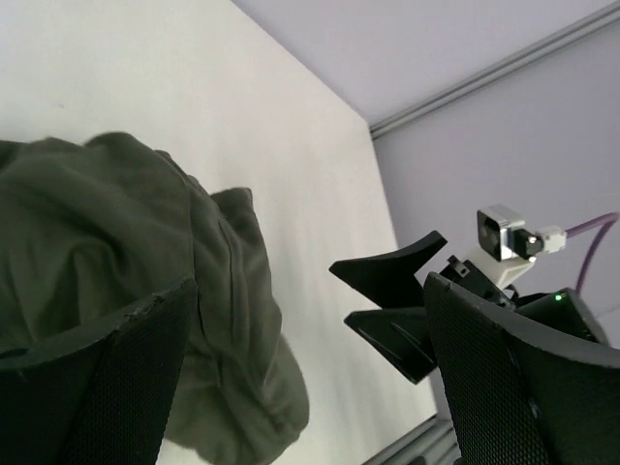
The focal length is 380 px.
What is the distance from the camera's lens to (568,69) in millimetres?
797

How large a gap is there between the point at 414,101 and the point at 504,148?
0.822 feet

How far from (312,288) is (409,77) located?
1.951 ft

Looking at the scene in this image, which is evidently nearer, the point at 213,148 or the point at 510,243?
the point at 510,243

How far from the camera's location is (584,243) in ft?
2.39

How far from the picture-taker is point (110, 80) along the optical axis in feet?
1.17

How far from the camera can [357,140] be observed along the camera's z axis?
2.839 ft

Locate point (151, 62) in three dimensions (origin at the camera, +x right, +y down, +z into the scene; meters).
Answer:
(-0.174, -0.190, 0.408)

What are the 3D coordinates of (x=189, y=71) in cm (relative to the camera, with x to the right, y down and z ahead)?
(-14.8, -20.1, 45.6)

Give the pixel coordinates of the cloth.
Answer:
(126, 271)

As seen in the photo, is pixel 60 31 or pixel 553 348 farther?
pixel 60 31

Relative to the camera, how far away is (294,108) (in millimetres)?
656

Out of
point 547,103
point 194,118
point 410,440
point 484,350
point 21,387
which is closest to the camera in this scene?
point 21,387

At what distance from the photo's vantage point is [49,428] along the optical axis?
67mm

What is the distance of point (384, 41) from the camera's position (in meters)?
0.75

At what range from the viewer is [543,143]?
80.2 cm

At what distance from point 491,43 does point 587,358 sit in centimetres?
91.3

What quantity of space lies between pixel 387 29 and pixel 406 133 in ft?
1.06
